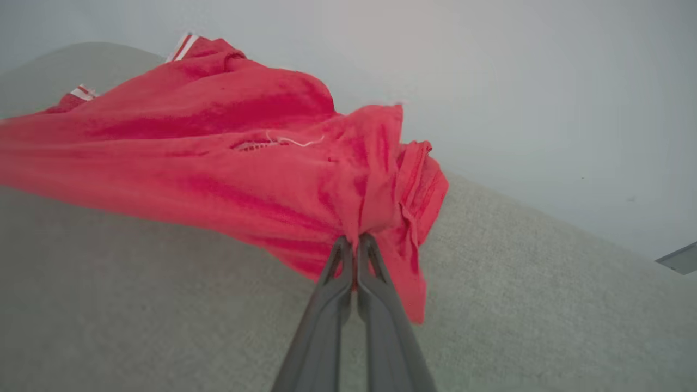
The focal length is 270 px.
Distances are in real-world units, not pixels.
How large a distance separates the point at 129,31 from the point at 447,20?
0.64 m

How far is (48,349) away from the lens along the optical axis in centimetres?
16.4

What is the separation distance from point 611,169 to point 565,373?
292 mm

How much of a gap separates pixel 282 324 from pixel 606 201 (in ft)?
1.50

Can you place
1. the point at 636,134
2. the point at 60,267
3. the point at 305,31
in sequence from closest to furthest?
the point at 60,267 → the point at 636,134 → the point at 305,31

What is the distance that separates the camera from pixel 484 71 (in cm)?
32.2

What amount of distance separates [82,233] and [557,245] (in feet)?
1.35

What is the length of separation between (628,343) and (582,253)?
0.08m

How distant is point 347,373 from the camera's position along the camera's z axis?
164 mm

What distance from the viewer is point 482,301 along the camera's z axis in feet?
0.67

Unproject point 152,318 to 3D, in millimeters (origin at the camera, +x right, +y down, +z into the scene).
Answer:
(-130, 83, 178)

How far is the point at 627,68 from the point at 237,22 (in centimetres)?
50.5

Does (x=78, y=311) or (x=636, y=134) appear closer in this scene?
(x=78, y=311)

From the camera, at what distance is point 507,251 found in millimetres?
236

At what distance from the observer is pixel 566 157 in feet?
1.15

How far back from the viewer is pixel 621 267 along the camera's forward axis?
0.24m

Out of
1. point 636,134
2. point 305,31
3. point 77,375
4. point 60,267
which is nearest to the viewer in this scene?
point 77,375

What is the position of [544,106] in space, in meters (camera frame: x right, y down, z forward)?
(0.237, -0.106, 0.320)

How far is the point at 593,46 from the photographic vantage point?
0.846 ft

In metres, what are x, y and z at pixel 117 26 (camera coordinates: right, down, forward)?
(-0.495, -0.361, 0.559)

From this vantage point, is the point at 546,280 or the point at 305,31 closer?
the point at 546,280

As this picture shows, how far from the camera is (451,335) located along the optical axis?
0.19 metres

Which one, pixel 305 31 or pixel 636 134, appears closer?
pixel 636 134
